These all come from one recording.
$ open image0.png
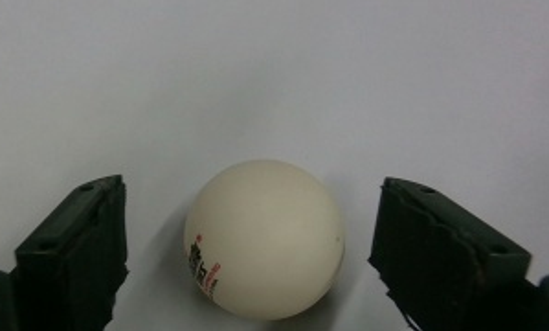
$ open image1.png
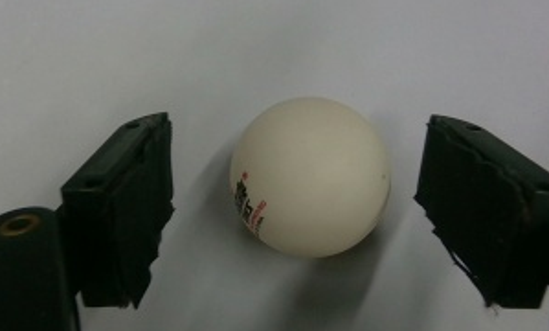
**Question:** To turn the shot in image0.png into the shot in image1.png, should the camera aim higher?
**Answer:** no

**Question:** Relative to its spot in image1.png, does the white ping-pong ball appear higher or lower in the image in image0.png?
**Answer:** lower

